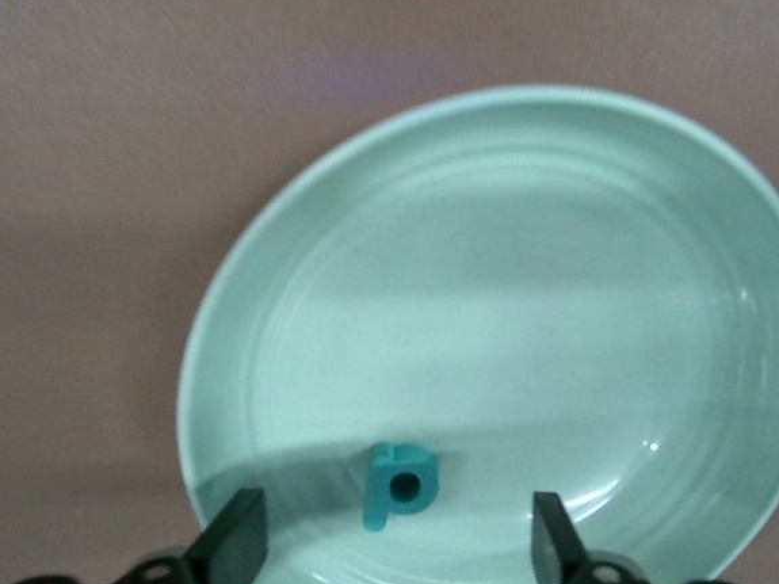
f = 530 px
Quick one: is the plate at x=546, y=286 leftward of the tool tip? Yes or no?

no

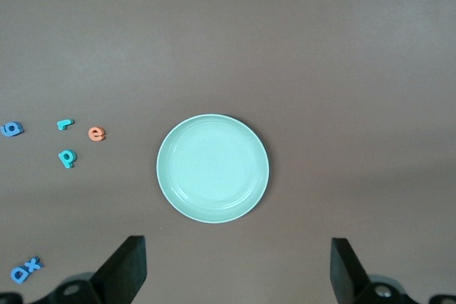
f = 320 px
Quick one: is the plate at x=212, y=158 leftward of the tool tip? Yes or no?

yes

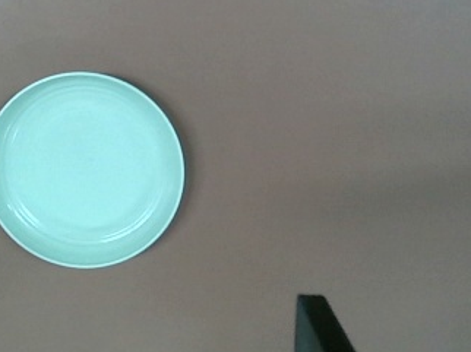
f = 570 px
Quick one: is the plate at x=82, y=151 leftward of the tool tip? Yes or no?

yes

